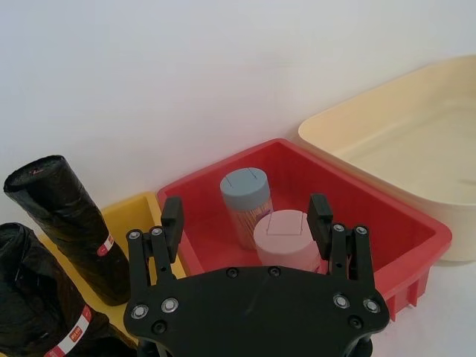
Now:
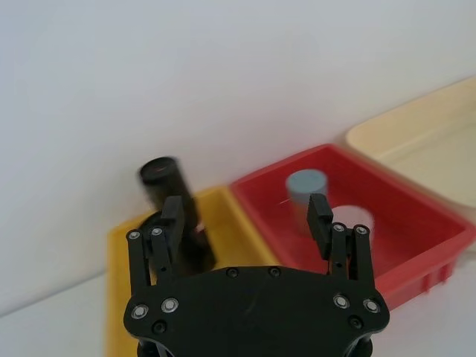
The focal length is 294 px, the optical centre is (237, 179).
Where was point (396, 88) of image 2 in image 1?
[352, 76]
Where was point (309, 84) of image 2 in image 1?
[247, 67]
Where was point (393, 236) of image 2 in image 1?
hidden
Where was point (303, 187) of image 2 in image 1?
[240, 189]
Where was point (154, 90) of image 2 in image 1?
[35, 68]
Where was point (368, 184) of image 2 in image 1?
[321, 183]
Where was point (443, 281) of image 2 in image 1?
[413, 302]
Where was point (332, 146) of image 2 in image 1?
[283, 141]
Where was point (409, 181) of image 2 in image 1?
[367, 177]
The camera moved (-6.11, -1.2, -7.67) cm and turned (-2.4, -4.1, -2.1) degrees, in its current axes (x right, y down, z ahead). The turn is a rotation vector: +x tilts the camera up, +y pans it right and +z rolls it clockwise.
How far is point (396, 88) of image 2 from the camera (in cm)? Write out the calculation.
In image 1: (352, 76)
Lens distortion: small
Corrected for the turn = (352, 76) rotated by (2.4, 4.1, 2.1) degrees = (383, 63)
Disparity in y = 63 − 88 = -25 px
Pixels from centre = 63 − 179 = -116 px
Depth = (focal length × move down − pixels from centre × move ahead) ÷ disparity = (294 × (-1.2) − (-116) × (-7.67)) ÷ (-25) = (-352.8 − 889.72) ÷ (-25) = -1242.52 ÷ (-25) = 49.7 cm
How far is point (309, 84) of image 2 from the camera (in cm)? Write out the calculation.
In image 1: (247, 67)
Lens distortion: small
Corrected for the turn = (247, 67) rotated by (2.4, 4.1, 2.1) degrees = (273, 53)
Disparity in x = 273 − 309 = -36 px
Pixels from centre = 273 − 237 = 36 px
Depth = (focal length × move right − pixels from centre × move ahead) ÷ disparity = (294 × (-6.11) − 36 × (-7.67)) ÷ (-36) = (-1796.34 − (-276.12)) ÷ (-36) = -1520.22 ÷ (-36) = 42.2 cm
